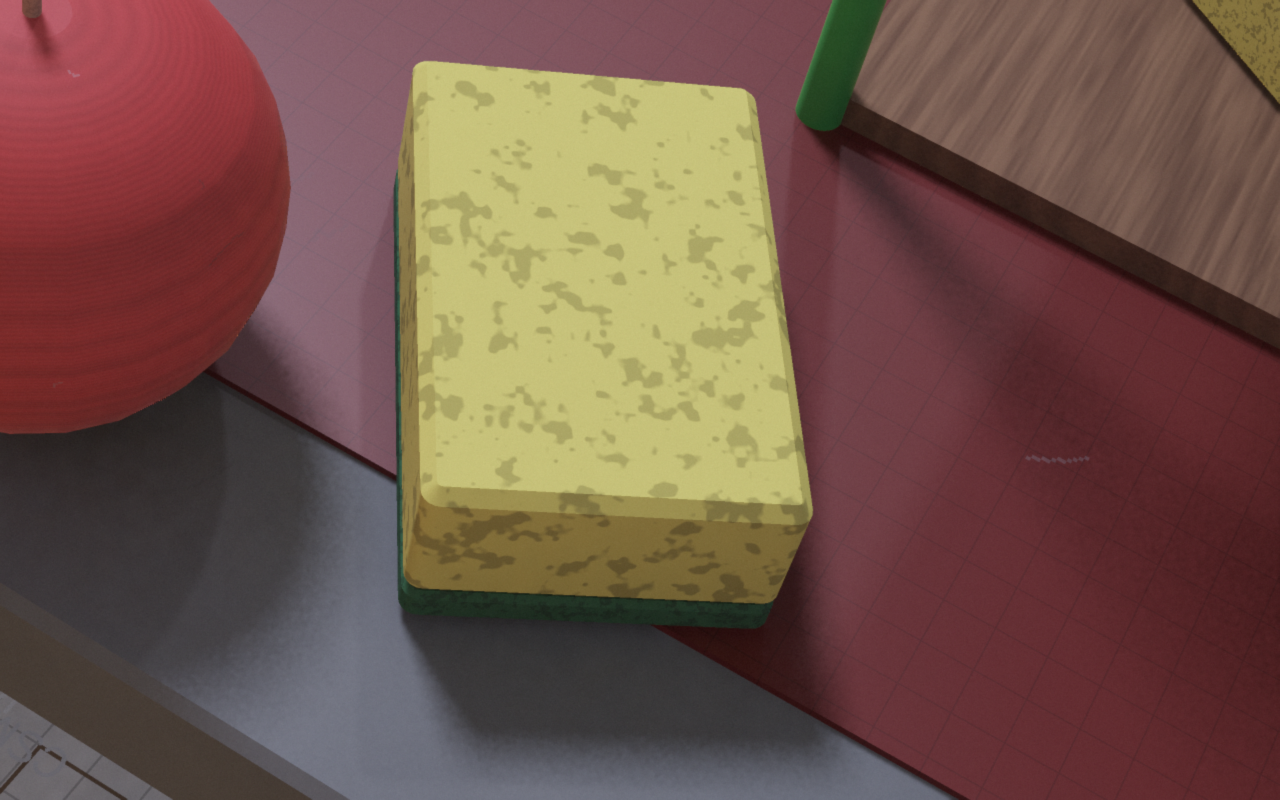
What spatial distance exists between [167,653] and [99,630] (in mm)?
10

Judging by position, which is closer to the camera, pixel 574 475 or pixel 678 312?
pixel 574 475

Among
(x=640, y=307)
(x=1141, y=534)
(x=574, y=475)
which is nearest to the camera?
(x=574, y=475)

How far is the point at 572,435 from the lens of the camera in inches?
12.90

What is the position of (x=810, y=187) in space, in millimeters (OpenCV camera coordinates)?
(30, -37, 409)

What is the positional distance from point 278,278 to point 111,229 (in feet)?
0.23

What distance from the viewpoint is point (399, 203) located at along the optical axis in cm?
37.6

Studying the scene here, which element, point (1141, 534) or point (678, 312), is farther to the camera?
point (1141, 534)

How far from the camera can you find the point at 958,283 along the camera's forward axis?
40.2 cm

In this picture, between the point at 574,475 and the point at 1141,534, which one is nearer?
the point at 574,475

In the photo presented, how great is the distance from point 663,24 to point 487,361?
0.382ft

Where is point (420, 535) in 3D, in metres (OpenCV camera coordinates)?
(-0.030, 0.019, 0.325)

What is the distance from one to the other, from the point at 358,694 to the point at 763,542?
6.1 cm

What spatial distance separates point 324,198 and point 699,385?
3.29 inches

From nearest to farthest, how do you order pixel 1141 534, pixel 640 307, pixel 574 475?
pixel 574 475 < pixel 640 307 < pixel 1141 534

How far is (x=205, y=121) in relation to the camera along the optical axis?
313 millimetres

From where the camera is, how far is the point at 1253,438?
0.39 m

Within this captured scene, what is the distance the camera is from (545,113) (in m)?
0.36

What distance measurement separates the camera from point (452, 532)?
0.32 metres

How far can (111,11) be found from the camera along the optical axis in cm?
31.2

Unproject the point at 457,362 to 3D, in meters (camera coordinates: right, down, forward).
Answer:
(-0.026, -0.005, 0.331)

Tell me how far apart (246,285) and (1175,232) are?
0.17 metres

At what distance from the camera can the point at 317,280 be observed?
37.5cm
